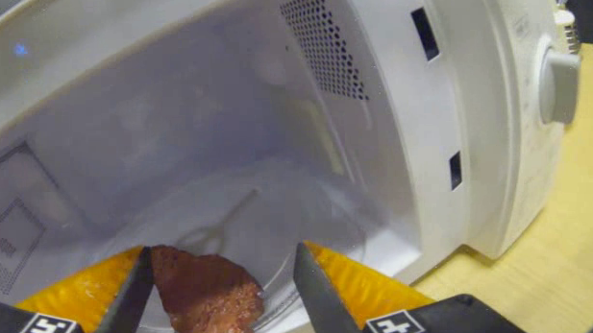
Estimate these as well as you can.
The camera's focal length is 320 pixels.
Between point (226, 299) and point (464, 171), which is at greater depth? Point (226, 299), by depth.
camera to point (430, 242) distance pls Estimated at 16.6 centimetres.
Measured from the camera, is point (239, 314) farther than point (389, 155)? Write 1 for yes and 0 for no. 1
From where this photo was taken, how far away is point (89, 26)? Approximately 6.0 centimetres.
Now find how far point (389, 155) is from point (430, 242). That's roughly 7.1 centimetres.
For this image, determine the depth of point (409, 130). Somewhere near 12.4 centimetres.
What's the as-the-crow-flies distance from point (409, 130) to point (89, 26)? Estimated: 12.4 centimetres.
